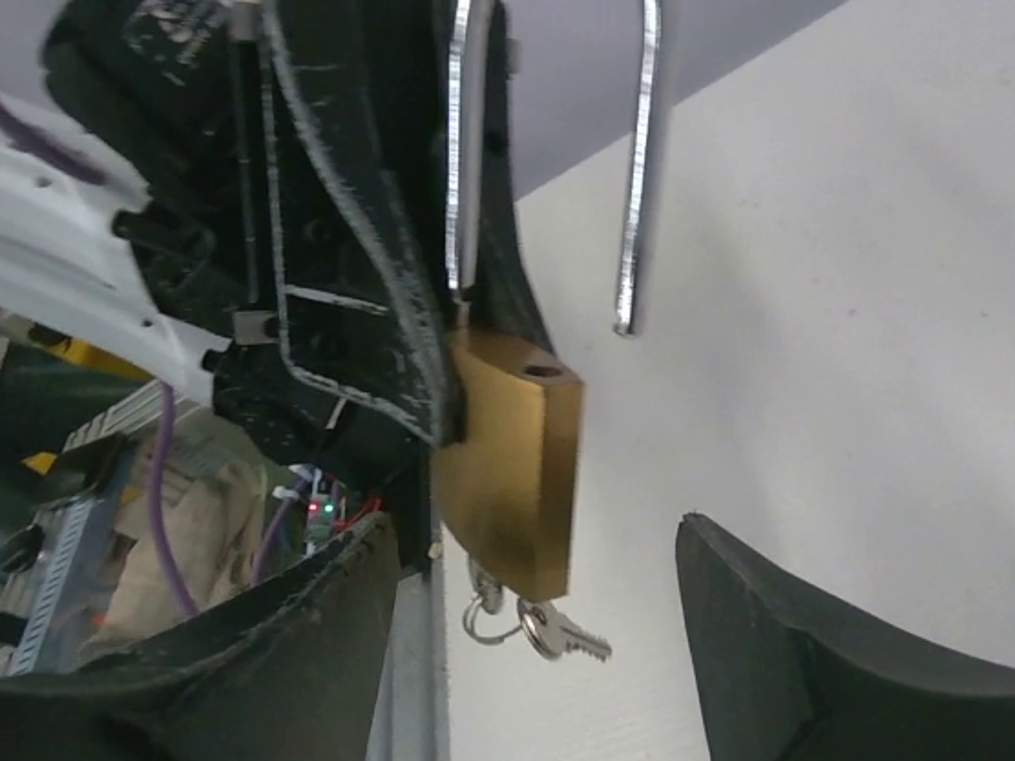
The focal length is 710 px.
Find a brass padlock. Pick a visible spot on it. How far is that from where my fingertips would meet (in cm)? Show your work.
Where the fingertips would meet: pixel (538, 527), depth ≈ 14.9 cm
Brass padlock: pixel (502, 484), depth ≈ 13.9 cm
Ahead = object depth − fingertip depth = 13.9 − 14.9 = -1.0 cm
Right of the fingertips ≈ -0.7 cm
Down from the fingertips ≈ -1.0 cm
Total distance = √(ahead² + right² + down²) = √((-1.0)² + (-0.7)² + (-1.0)²) = 1.6 cm
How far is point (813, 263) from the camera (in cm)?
41.0
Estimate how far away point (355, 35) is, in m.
0.172
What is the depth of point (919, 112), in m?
0.431
